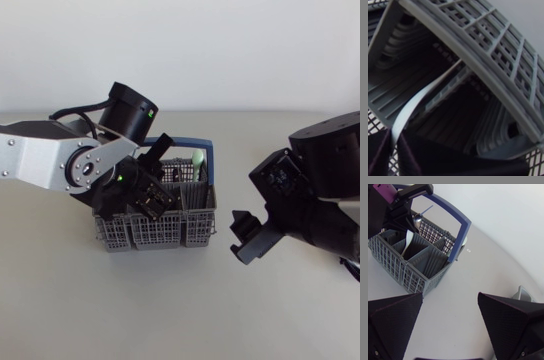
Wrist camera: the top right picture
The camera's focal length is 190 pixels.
distance from the basket @ (509, 56) to the point at (536, 95) (cm) = 2.4
depth of the basket @ (509, 56) (cm) = 9.0
the flat silver handle @ (413, 105) depth (cm) = 10.9
closer: the point at (387, 92) or the point at (536, 95) = point at (536, 95)
Euclidean the point at (370, 11)–the flat silver handle @ (413, 105) (cm) = 10.8
